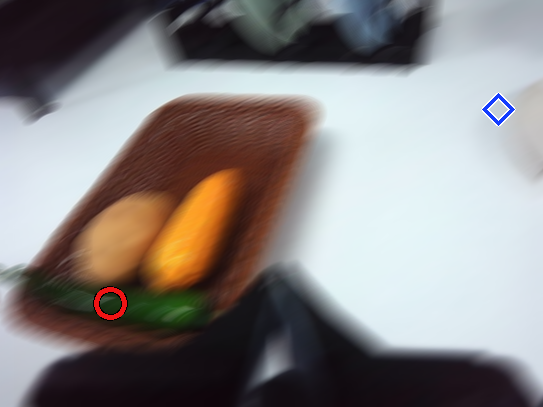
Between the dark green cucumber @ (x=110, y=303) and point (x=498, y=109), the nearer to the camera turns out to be the dark green cucumber @ (x=110, y=303).
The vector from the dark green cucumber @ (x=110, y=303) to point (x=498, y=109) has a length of forty-five centimetres.
